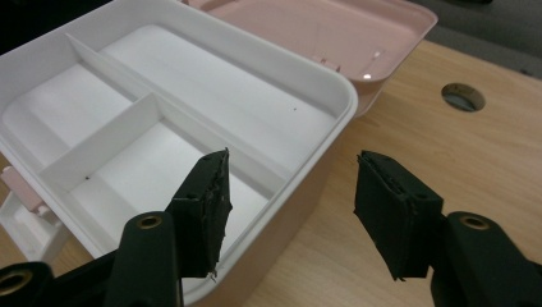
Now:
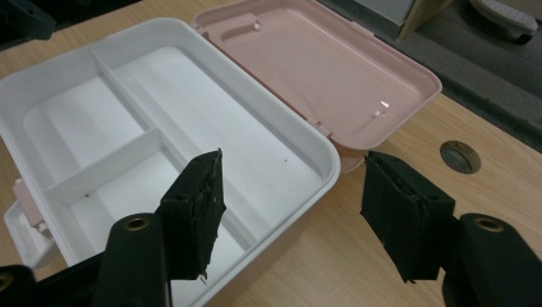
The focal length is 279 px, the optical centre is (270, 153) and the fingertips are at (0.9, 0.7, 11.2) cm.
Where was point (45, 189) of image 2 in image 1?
[38, 172]
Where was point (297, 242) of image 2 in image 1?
[316, 207]
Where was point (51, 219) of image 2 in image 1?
[52, 199]
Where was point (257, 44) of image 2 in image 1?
[241, 14]
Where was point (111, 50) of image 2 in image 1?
[87, 32]
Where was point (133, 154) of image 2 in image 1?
[131, 126]
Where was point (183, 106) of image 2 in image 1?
[175, 77]
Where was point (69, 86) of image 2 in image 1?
[47, 77]
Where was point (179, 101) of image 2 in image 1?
[170, 72]
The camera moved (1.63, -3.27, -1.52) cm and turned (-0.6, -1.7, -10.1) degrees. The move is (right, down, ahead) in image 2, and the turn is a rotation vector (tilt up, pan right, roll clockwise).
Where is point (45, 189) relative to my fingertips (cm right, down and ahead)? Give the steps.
Same point in image 1: (38, 172)
Lens distortion: small
With the camera's turn undone = (38, 172) rotated by (0.6, 1.7, 10.1) degrees = (52, 129)
Shift in y = 129 − 189 = -60 px
Pixels from centre = 129 − 153 = -24 px
Depth = (focal length × move down − pixels from centre × move ahead) ÷ shift = (279 × (-3.27) − (-24) × (-1.52)) ÷ (-60) = (-912.33 − 36.48) ÷ (-60) = -948.81 ÷ (-60) = 15.8 cm
Right of the camera ≈ -12.9 cm
Down from the camera ≈ 2.1 cm
From the fingertips = (right, down, depth) − fingertips = (-12.9, 2.1, 15.8) − (0.9, 0.7, 11.2) = (-13.8, 1.4, 4.6) cm
Would the fingertips close on that exact spot? no
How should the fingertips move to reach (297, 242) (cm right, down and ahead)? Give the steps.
Same point in image 1: (316, 207)
Lens distortion: small
With the camera's turn undone = (316, 207) rotated by (0.6, 1.7, 10.1) degrees = (314, 212)
Shift in y = 212 − 242 = -30 px
Pixels from centre = 212 − 153 = 59 px
Depth = (focal length × move down − pixels from centre × move ahead) ÷ shift = (279 × (-3.27) − 59 × (-1.52)) ÷ (-30) = (-912.33 − (-89.68)) ÷ (-30) = -822.65 ÷ (-30) = 27.4 cm
Right of the camera = (x − centre x) × depth ÷ focal length = (297 − 270) × 27.4 ÷ 279 = 2.7 cm
Down from the camera = (y − centre y) × depth ÷ focal length = (242 − 153) × 27.4 ÷ 279 = 8.7 cm
From the fingertips = (right, down, depth) − fingertips = (2.7, 8.7, 27.4) − (0.9, 0.7, 11.2) = (1.8, 8.0, 16.2) cm
Would the fingertips close on that exact spot? no
